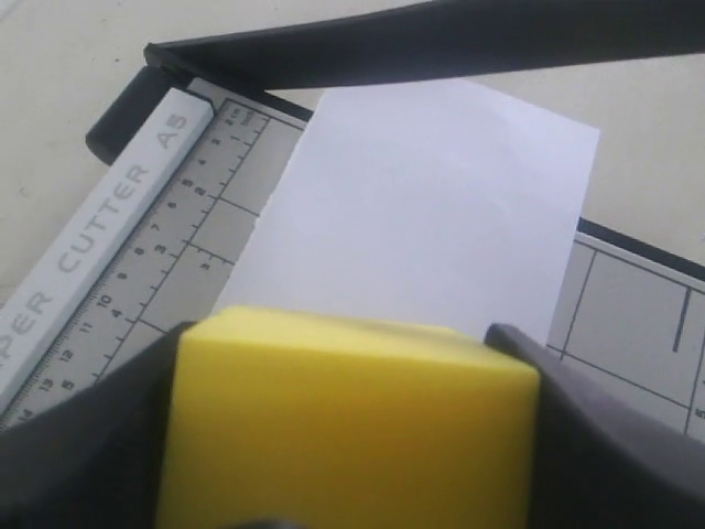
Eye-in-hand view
Q: Estimate the distance from the camera to the spot at 528,166. (Unit: inches) Answer in a sentence.
A: In this image, the depth of the spot at 528,166 is roughly 8.3 inches.
Q: Roughly how far is the spot at 438,323 from the spot at 528,166 in the actual scene in inches? Answer in a sentence.
A: The segment joining the spot at 438,323 and the spot at 528,166 has a length of 2.9 inches.
Q: Taking 10 inches as the threshold, is the spot at 123,121 beyond it from the camera? Return a boolean.
A: false
Q: Camera-to-spot at 513,281 range in inches? Answer in a sentence.
A: Looking through the camera, the spot at 513,281 is about 7.4 inches away.
